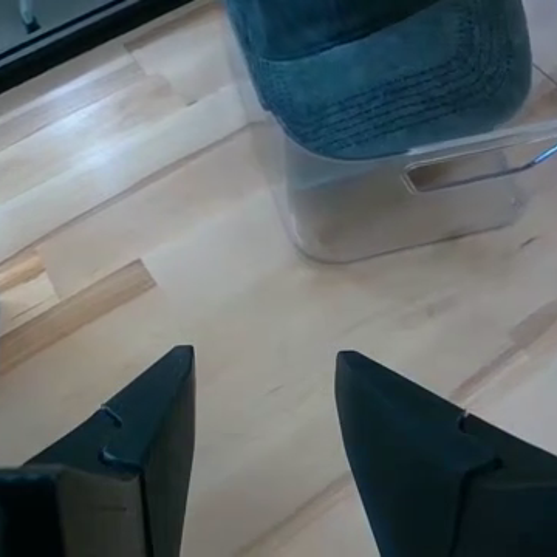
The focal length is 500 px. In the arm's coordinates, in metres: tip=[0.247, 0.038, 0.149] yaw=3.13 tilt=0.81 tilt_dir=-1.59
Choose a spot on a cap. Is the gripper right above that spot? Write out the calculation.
Cap: pixel (378, 61)
Where the gripper would land: (245, 462)
Gap right in the picture ≈ 0.063 m
Gap up in the picture ≈ 0.171 m
Picture right, in the arm's axes = (cos(yaw), sin(yaw)) = (cos(3.13), sin(3.13)) = (-1.000, 0.012)
Picture up, in the arm's axes = (-sin(yaw), cos(yaw)) = (-0.012, -1.000)
Move = gap right · picture right + gap up · picture up = 0.063 · (-1.000, 0.012) + 0.171 · (-0.012, -1.000) = (-0.065, -0.170) m
Goal = tip + move = (0.247, 0.038) + (-0.065, -0.170) = (0.182, -0.132) m
Length of the move = √((-0.065)² + (-0.170)²) = 0.182 m
Lined up (within 0.02 m)? 0.182 ≥ 0.02, so no
